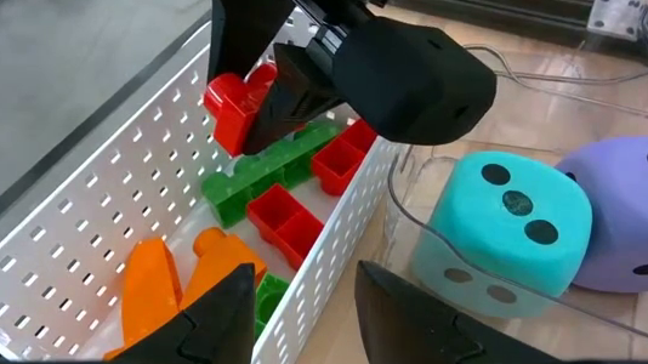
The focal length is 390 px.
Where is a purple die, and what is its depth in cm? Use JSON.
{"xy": [613, 166], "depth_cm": 24.2}
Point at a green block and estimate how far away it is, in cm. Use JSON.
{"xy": [267, 169], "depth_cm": 32.1}
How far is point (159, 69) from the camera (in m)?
1.826
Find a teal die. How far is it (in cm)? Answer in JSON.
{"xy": [513, 215], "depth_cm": 22.6}
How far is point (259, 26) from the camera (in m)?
0.216
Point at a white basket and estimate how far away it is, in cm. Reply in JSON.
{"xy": [35, 297], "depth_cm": 22.3}
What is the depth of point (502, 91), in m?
0.403
